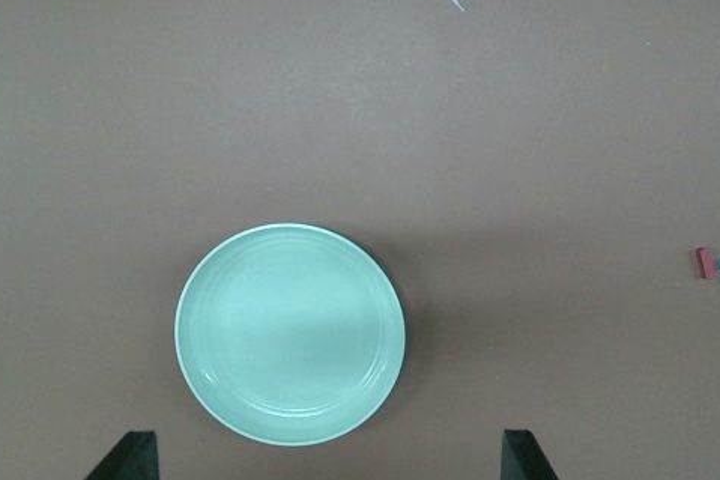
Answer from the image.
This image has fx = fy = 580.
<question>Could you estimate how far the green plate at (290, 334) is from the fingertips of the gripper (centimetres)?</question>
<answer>36.0 centimetres</answer>
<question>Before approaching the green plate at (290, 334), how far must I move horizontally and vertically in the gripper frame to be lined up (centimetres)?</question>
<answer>5.9 centimetres to the left, 6.7 centimetres down</answer>
